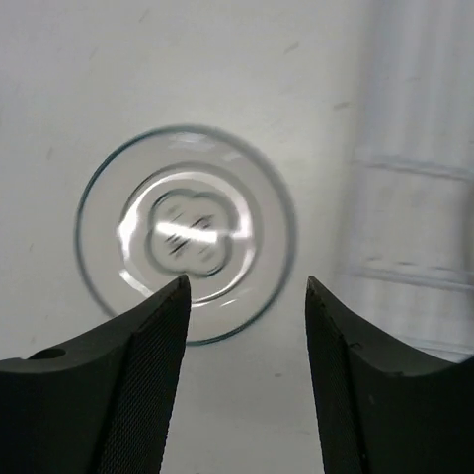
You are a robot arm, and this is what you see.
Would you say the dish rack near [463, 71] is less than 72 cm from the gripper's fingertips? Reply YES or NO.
YES
